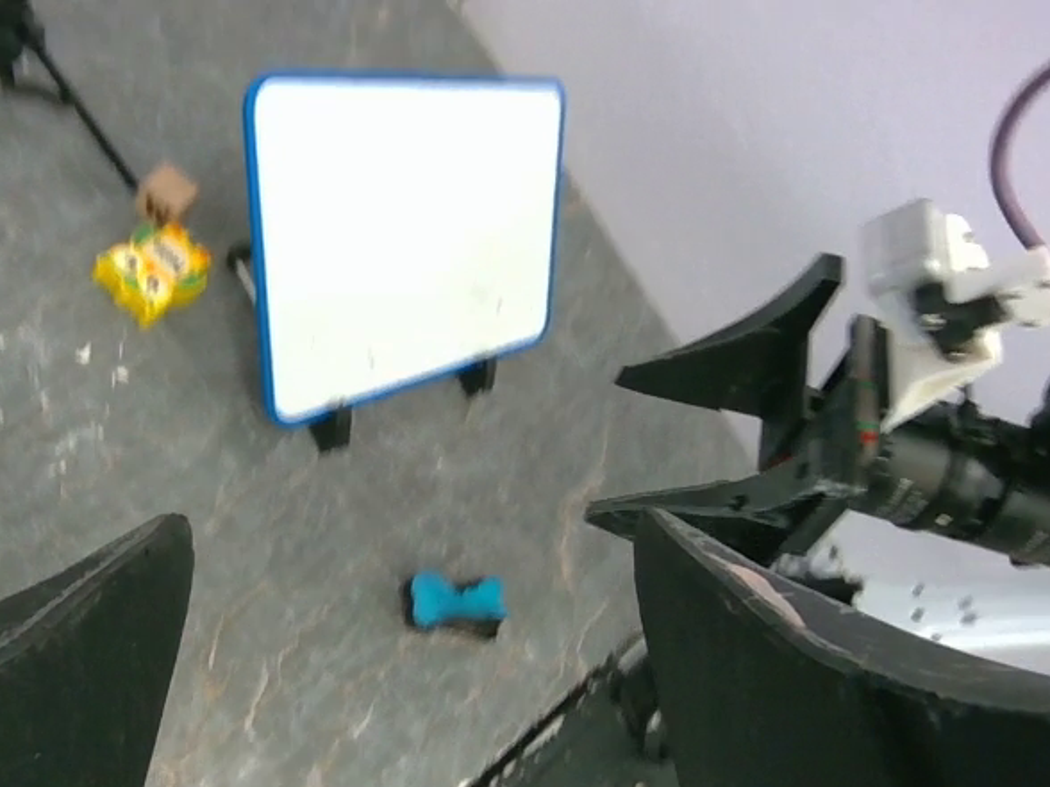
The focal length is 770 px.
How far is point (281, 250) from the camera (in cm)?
45.8
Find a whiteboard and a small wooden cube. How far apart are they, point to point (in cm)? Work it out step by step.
Whiteboard: at (404, 165), depth ≈ 50.6 cm
Small wooden cube: at (168, 191), depth ≈ 51.9 cm
Difference across the image ≈ 16.0 cm
Depth difference = 51.9 - 50.6 = 1.3 cm
Total distance = sqrt(difference across the image^2 + depth difference^2) = sqrt(16.0^2 + 1.3^2) = 16.1 cm
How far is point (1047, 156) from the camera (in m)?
0.61
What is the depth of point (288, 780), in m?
0.43
